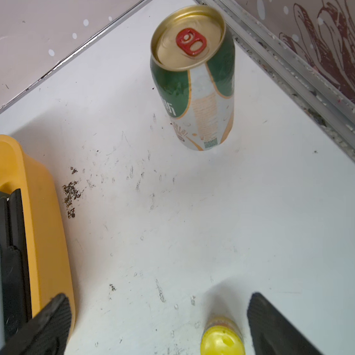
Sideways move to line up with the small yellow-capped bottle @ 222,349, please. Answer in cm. right: 4.7
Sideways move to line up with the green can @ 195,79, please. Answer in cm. right: 2.4
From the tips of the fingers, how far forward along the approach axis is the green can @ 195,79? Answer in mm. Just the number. 101
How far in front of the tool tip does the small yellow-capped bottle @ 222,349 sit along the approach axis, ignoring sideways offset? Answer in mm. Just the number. 30
